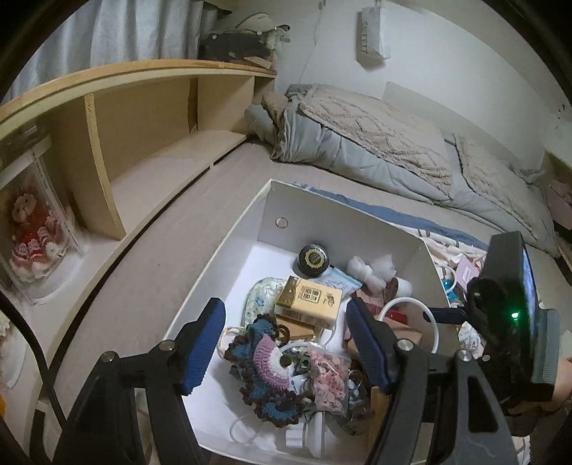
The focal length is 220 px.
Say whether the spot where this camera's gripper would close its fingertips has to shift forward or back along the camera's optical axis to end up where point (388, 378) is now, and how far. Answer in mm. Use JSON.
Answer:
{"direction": "back", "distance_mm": 70}

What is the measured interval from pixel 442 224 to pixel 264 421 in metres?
0.76

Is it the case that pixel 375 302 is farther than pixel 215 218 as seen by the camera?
No

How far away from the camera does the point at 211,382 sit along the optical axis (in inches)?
7.32

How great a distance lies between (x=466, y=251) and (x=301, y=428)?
0.58m

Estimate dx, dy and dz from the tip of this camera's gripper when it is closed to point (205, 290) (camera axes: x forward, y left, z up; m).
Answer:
(0.031, 0.063, -0.004)

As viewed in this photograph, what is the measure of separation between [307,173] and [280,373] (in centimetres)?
59.3

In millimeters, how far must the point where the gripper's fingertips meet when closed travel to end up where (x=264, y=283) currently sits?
157

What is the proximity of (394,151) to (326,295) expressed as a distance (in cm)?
67.8

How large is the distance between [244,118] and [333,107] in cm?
34.2

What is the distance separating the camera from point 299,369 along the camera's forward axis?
8.32 inches

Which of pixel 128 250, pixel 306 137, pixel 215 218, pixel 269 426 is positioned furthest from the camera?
pixel 306 137

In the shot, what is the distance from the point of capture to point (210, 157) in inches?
22.39

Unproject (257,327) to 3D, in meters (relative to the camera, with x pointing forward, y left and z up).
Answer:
(0.195, 0.027, -0.082)

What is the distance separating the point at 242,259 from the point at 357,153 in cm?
57.8

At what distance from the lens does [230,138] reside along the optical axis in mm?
720

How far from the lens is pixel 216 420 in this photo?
0.517ft

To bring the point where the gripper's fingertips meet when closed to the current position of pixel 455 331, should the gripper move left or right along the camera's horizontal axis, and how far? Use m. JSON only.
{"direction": "right", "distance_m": 0.186}

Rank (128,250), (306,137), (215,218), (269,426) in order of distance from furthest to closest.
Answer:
(306,137) → (215,218) → (128,250) → (269,426)

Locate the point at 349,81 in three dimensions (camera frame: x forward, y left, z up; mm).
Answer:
(877, -326, 807)

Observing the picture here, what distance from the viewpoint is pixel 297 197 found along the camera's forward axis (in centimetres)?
30.7

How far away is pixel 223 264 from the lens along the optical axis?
19.9 cm

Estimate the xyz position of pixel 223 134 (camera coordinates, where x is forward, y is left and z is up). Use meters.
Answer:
(0.747, 0.237, 0.400)

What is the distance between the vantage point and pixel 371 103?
0.78 metres

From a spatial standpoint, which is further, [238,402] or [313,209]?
[313,209]

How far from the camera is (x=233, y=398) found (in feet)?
0.59
